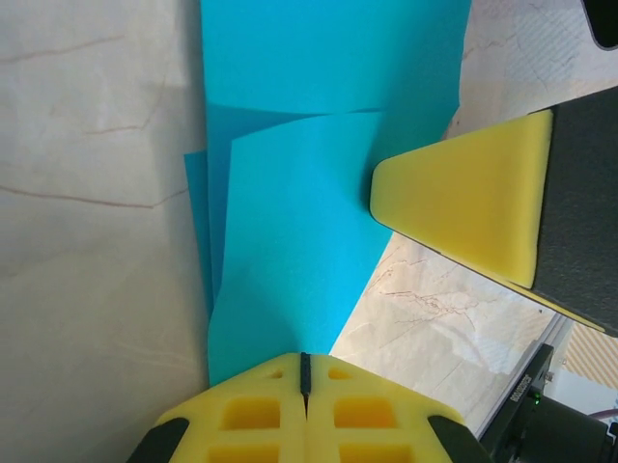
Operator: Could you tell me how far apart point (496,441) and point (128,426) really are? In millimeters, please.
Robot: 317 millimeters.
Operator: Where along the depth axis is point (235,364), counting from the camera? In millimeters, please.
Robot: 79 millimeters.
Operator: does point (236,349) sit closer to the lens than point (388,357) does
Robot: Yes.
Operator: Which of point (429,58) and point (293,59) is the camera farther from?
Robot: Point (429,58).
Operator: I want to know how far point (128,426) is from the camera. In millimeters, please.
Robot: 66 millimeters.
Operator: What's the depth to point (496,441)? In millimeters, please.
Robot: 292 millimeters.
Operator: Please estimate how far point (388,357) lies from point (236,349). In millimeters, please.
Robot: 75 millimeters.
